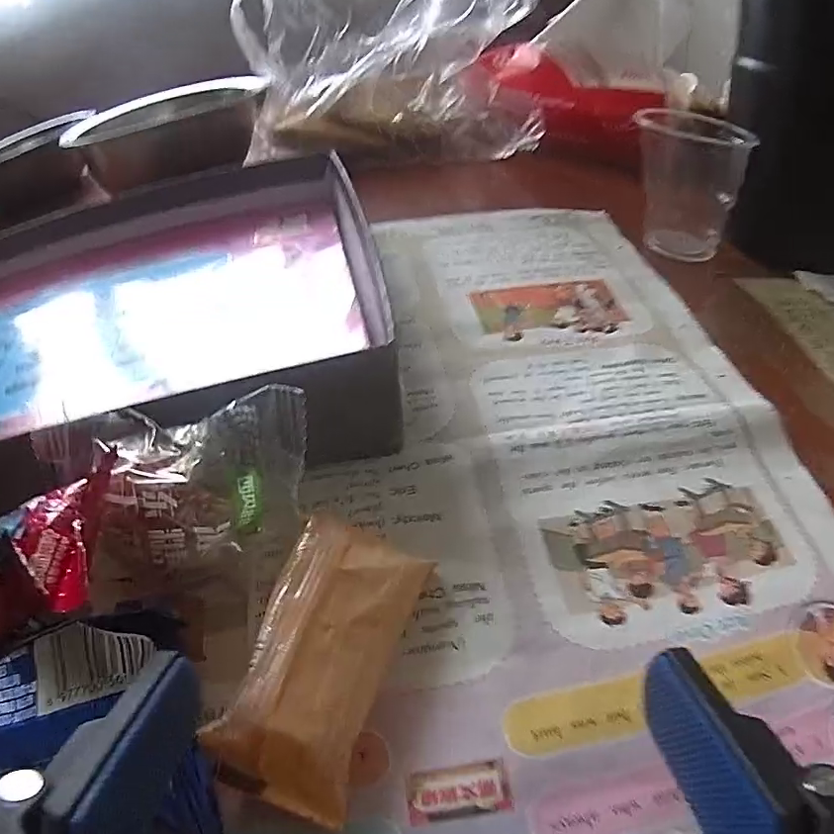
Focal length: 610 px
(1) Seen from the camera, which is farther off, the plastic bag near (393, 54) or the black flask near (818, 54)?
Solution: The plastic bag is the farther one.
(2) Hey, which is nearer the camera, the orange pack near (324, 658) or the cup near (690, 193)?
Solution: The orange pack is in front.
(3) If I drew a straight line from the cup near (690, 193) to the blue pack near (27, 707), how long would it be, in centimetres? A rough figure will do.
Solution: Straight line: 34 cm.
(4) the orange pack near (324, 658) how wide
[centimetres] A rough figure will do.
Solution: 3 cm, roughly.
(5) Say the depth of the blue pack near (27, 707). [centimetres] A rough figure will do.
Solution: Its depth is about 11 cm.
